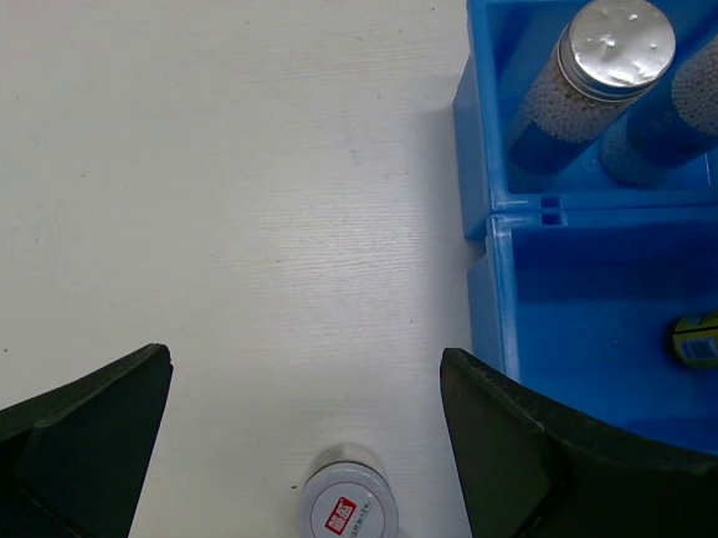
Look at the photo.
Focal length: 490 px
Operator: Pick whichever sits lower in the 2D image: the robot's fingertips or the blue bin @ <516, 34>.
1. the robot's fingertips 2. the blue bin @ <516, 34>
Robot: 1
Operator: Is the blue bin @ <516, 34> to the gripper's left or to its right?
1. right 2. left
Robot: 1
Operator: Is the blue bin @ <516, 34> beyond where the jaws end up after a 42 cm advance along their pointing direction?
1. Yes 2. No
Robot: 2
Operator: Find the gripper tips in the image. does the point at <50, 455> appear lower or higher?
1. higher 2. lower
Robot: 2
